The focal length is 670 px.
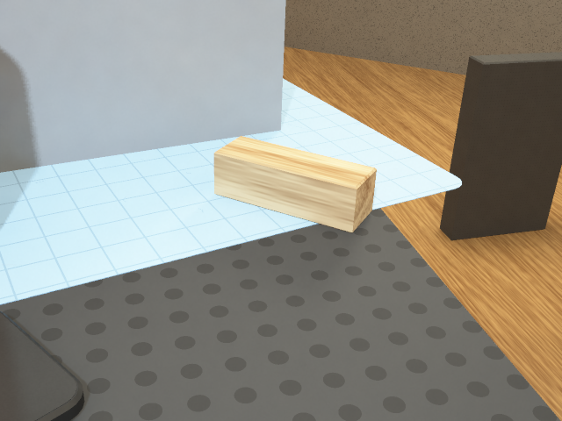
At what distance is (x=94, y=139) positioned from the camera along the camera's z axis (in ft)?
1.385

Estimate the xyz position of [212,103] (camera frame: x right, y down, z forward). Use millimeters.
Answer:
(-46, -72, 448)

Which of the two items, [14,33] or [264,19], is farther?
[264,19]

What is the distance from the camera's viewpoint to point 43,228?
0.348m

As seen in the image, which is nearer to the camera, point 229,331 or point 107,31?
point 229,331

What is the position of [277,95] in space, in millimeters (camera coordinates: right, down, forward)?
(-3, -81, 468)

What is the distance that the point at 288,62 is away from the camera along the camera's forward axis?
3.576m

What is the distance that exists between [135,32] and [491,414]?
0.294 m

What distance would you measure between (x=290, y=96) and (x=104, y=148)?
181mm

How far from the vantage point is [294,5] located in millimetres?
3733

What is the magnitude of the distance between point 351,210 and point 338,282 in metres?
0.049

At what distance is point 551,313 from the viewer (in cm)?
167.5

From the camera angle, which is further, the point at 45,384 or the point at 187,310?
the point at 187,310

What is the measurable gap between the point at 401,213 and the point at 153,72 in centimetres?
176.0

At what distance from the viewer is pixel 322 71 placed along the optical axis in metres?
3.455

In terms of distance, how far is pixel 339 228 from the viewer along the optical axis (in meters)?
0.357

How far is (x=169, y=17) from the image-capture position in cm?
40.9
